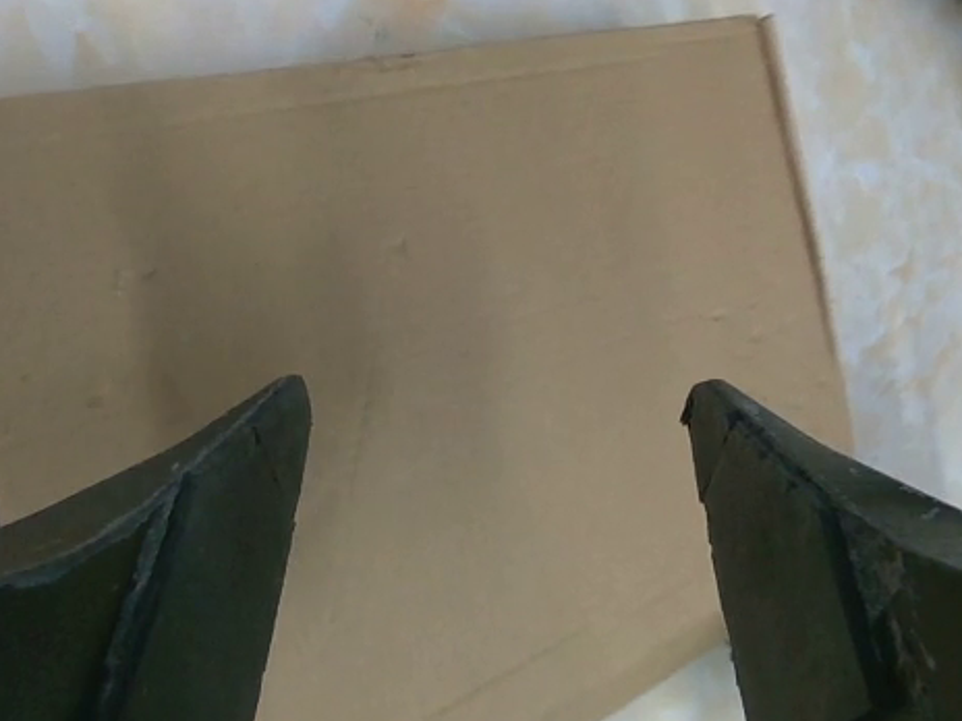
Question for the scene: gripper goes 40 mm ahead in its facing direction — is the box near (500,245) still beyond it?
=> yes
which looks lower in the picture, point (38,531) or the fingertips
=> point (38,531)
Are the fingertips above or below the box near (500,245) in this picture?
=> below
